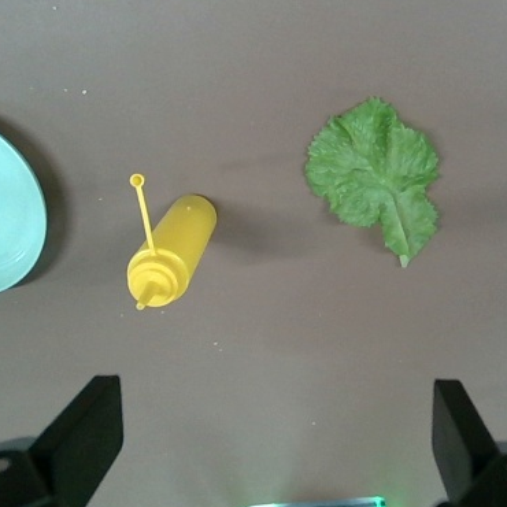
1. Would you mind estimating how wide the lettuce leaf is? Reply in plain English.
Maybe 5.7 inches.
2. Straight-line distance, the yellow squeeze bottle at (163,265) to the lettuce leaf at (373,167)? Reply in plain English.
I get 8.5 inches.
3. Give me the depth of the lettuce leaf. Reply in plain English.
About 19.9 inches from the camera.
